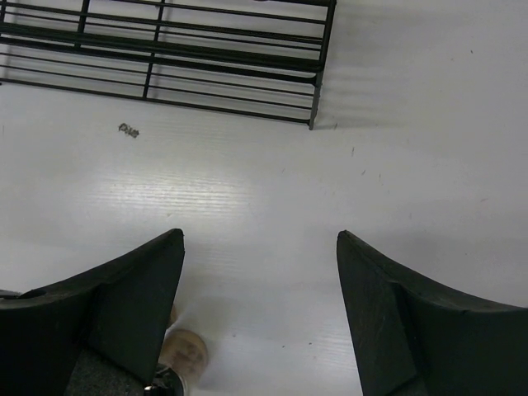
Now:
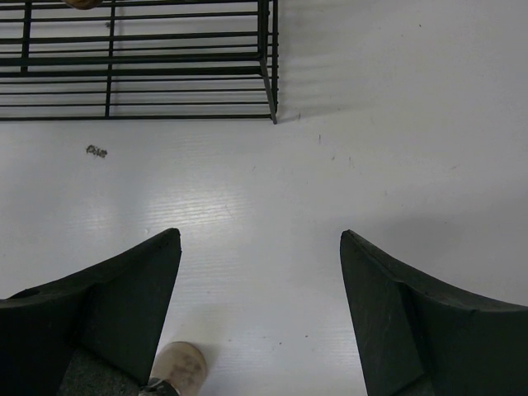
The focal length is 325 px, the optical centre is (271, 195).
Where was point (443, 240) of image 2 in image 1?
[460, 271]
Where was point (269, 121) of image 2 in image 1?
[305, 126]
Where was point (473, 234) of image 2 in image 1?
[491, 270]
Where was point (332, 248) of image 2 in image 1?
hidden
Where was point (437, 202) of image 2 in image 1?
[460, 232]
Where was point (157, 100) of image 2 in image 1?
[196, 88]
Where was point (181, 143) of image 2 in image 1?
[214, 135]
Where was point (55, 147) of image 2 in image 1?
[89, 120]
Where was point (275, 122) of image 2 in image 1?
[311, 128]
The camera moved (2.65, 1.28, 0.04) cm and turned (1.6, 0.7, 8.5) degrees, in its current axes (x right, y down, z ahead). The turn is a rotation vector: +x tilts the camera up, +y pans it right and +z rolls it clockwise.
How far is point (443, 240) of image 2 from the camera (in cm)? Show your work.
In image 1: (460, 271)
Lens distortion: small
With the camera's turn undone = (460, 271) rotated by (-1.6, -0.7, -8.5) degrees = (466, 251)
Shift in x = 466 - 443 = 23 px
Pixels from centre = 466 - 271 = 195 px
Depth = (focal length * move right - pixels from centre * move ahead) / shift = (325 * 2.65 - 195 * 0.04) / 23 = (861.25 - 7.8) / 23 = 853.45 / 23 = 37.1 cm
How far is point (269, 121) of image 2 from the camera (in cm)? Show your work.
In image 1: (305, 126)
Lens distortion: small
With the camera's turn undone = (305, 126) rotated by (-1.6, -0.7, -8.5) degrees = (291, 132)
Shift in x = 291 - 269 = 22 px
Pixels from centre = 291 - 271 = 20 px
Depth = (focal length * move right - pixels from centre * move ahead) / shift = (325 * 2.65 - 20 * 0.04) / 22 = (861.25 - 0.8) / 22 = 860.45 / 22 = 39.1 cm
